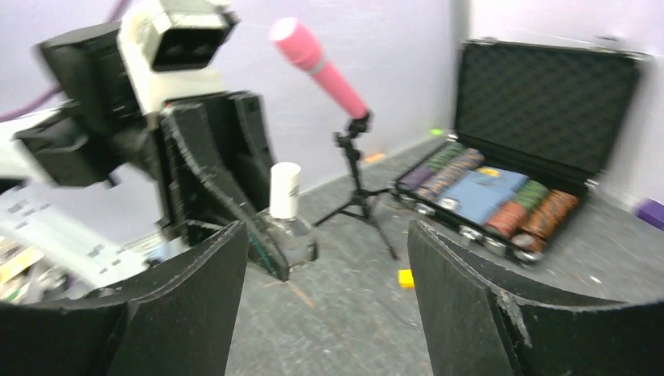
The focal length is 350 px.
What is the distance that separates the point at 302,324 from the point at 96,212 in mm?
525

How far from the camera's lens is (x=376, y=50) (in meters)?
0.772

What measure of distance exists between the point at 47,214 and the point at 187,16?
0.406 m

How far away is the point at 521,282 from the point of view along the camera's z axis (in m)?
0.083

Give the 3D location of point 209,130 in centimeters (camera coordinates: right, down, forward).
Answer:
(-7.6, -3.6, 21.7)

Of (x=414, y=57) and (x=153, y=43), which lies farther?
(x=414, y=57)

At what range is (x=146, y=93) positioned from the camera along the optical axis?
0.689 ft

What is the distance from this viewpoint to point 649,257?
504mm

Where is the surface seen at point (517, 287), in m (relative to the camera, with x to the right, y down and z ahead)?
(0.042, 0.022, 0.078)

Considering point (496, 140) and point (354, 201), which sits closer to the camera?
point (354, 201)

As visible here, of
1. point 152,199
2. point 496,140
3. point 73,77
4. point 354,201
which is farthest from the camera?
point 152,199

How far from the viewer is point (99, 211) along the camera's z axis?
2.433ft

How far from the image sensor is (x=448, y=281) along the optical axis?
9.7 centimetres

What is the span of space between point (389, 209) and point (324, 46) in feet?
1.201

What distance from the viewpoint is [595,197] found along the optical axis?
24.04 inches

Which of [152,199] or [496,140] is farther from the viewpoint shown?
[152,199]

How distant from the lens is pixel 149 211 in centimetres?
78.3

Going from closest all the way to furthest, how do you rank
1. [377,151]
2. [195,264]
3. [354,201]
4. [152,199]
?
[195,264] → [354,201] → [152,199] → [377,151]

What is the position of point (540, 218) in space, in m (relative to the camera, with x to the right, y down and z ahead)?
(0.332, 0.049, 0.551)

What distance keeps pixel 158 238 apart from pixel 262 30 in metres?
0.514

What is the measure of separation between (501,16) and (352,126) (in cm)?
41.4

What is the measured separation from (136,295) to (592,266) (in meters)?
0.620

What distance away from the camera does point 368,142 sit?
35.41 inches
